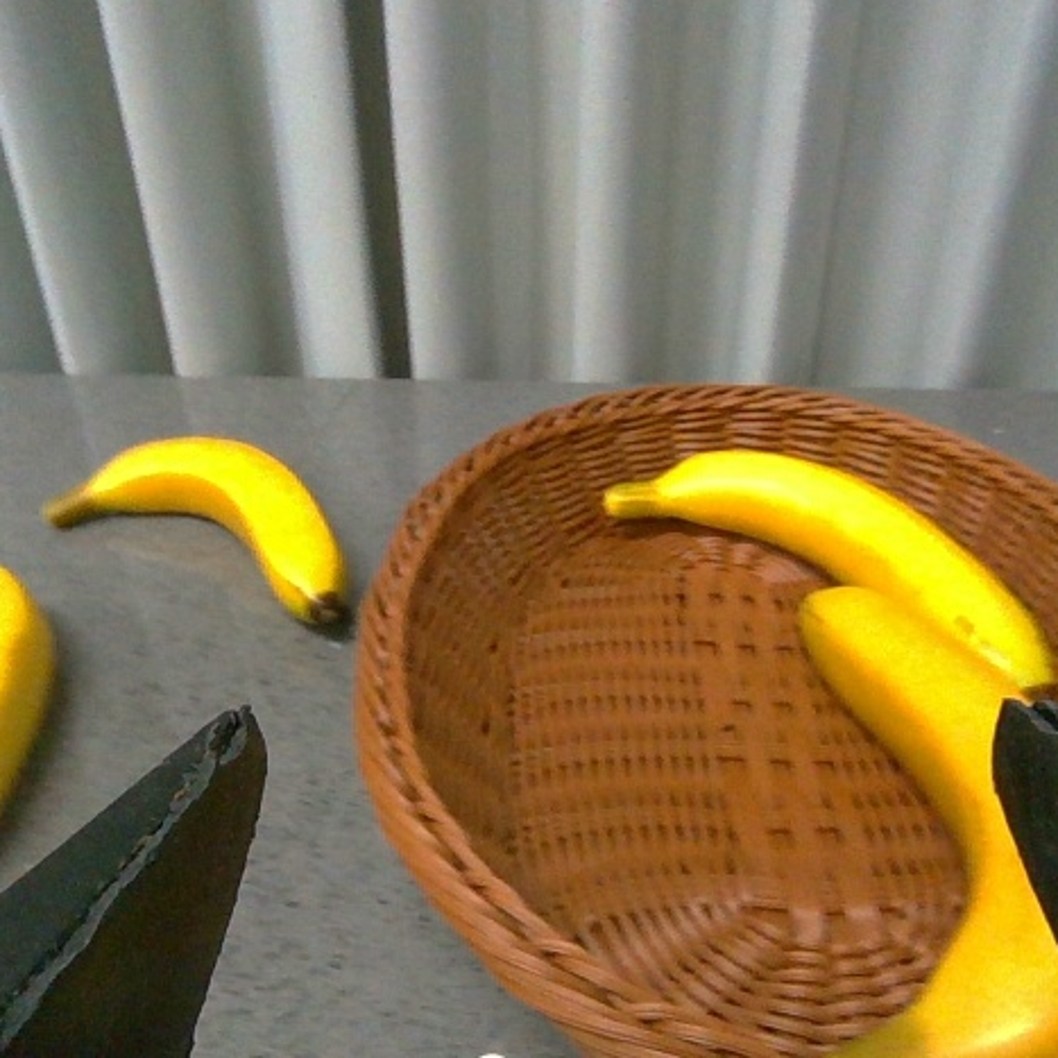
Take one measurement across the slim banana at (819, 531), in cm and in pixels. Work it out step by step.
Real size: about 15.7 cm
Edges: (669, 469), (1031, 619)
Size in pixels = sqrt((1031 - 669)^2 + (619 - 469)^2) = 392 px
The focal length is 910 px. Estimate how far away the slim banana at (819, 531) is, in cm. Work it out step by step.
Distance = focal length * real size / size in pixels = 910 * 15.7 / 392 = 36.4 cm
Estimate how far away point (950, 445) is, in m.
0.375
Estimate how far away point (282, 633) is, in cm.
37.2
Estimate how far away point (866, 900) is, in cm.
24.9
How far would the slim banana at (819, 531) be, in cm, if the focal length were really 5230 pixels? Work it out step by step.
Distance = focal length * real size / size in pixels = 5230 * 15.7 / 392 = 209.5 cm
